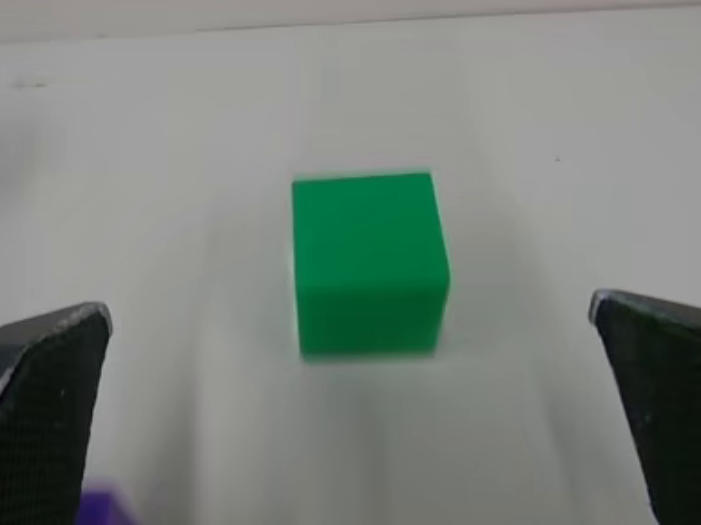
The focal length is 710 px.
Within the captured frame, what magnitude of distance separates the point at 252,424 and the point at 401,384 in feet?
0.102

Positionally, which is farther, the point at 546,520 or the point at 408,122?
the point at 408,122

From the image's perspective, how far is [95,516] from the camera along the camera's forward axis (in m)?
0.099

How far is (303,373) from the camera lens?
14.6 centimetres

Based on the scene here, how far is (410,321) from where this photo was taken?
140mm

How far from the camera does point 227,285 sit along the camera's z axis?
159 mm

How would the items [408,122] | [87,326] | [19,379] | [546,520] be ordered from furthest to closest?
[408,122] → [546,520] → [87,326] → [19,379]

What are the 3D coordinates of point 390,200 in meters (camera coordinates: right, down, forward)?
(0.008, -0.012, 0.141)

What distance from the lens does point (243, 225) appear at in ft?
0.558

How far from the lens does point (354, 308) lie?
0.135m

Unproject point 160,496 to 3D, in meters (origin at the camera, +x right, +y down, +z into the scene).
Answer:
(-0.035, 0.043, 0.128)

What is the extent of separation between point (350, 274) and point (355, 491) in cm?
4.0

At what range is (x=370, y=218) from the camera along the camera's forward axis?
0.138 meters

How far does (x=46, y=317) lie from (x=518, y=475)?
3.50 inches

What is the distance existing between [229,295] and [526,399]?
0.217 feet

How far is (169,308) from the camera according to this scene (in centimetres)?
15.5

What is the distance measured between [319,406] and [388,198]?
0.143 feet

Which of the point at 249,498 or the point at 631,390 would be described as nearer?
the point at 631,390

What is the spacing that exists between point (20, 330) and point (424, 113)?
0.138 metres

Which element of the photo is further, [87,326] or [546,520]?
[546,520]

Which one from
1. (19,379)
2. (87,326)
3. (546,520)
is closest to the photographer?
(19,379)

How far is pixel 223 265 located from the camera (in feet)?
0.534

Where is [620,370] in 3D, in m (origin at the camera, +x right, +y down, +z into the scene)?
(0.037, 0.015, 0.100)
